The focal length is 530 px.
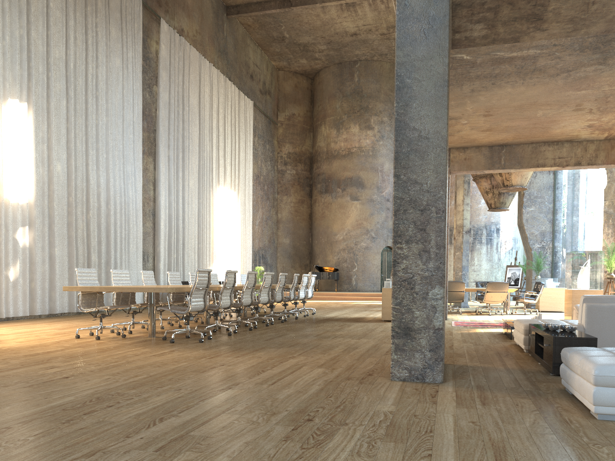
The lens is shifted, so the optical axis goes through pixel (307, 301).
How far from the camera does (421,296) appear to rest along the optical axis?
4520 mm

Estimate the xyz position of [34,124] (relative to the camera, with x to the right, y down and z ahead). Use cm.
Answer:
(-570, -370, 1101)

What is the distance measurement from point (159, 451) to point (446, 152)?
329 centimetres

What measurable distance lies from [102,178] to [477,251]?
17.2m

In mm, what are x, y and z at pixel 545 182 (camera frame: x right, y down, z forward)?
(7761, -3882, 17201)

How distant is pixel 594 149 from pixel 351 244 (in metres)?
15.4

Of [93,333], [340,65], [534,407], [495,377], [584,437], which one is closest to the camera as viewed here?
[584,437]

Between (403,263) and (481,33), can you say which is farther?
(481,33)

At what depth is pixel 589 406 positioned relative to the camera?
3.43 m

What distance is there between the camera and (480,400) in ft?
12.6

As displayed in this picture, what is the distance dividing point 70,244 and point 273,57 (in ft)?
56.4

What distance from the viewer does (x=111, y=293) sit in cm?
1356

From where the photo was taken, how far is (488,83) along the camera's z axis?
7.94 m

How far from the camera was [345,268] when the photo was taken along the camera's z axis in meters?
26.1

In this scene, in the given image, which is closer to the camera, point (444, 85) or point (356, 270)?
point (444, 85)

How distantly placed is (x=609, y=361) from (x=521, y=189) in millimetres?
13829

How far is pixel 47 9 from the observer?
37.5 ft

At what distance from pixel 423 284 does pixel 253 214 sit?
65.8 feet

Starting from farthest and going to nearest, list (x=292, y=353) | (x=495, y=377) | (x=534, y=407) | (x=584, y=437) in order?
(x=292, y=353)
(x=495, y=377)
(x=534, y=407)
(x=584, y=437)

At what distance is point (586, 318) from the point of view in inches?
248

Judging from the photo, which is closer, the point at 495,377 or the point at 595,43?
the point at 495,377

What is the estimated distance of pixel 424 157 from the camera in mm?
4468

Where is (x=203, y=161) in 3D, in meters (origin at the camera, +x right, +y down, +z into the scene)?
(-3.65, -4.92, 18.51)
